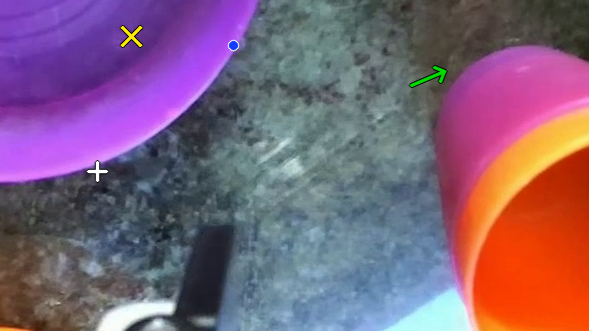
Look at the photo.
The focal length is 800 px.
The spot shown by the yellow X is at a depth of 10.3 inches.
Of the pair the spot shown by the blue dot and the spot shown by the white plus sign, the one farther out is the spot shown by the white plus sign.
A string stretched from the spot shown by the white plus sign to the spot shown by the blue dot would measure 3.0 inches.
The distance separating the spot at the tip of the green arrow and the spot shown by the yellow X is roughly 4.1 inches.
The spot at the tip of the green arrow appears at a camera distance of 10.6 inches.
